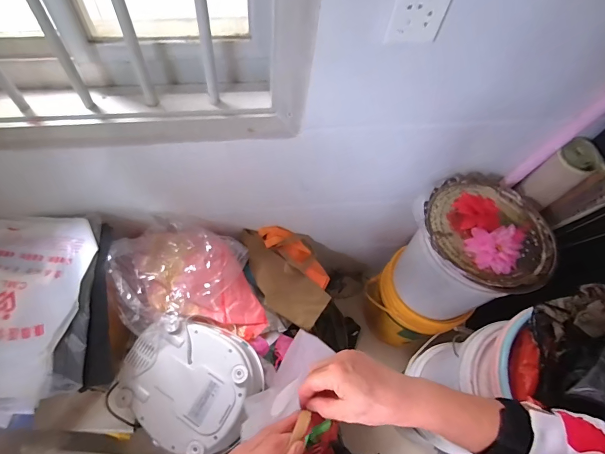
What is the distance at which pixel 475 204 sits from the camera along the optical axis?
0.901m

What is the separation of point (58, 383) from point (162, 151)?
732 millimetres

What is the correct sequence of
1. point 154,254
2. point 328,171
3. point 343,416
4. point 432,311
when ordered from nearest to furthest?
point 343,416 → point 154,254 → point 432,311 → point 328,171

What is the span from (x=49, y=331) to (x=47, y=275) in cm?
13.8

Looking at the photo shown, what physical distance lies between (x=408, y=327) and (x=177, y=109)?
3.199ft

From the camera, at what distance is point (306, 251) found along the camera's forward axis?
3.978 feet

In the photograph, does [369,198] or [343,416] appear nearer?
[343,416]

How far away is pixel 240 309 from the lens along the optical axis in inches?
40.33

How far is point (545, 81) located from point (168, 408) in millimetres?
1217

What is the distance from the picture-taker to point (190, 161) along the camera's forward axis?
1206mm

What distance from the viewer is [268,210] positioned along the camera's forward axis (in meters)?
1.405

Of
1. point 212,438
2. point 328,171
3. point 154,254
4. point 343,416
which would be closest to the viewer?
point 343,416

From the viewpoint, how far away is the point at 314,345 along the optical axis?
2.327ft

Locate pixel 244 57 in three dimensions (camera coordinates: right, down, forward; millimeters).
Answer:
(-125, -353, 762)

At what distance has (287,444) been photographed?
1.155 ft

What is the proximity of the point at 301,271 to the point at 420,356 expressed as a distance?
47.7 cm

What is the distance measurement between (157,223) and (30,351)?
1.434 feet

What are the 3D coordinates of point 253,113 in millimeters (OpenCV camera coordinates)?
(-107, -240, 768)

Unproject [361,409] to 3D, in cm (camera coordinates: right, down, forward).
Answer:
(6.1, 19.1, 35.6)

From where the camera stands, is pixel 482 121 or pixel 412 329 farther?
pixel 412 329

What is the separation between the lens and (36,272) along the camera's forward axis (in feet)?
2.642

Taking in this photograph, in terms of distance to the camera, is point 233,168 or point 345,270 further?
point 345,270

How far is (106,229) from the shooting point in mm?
922
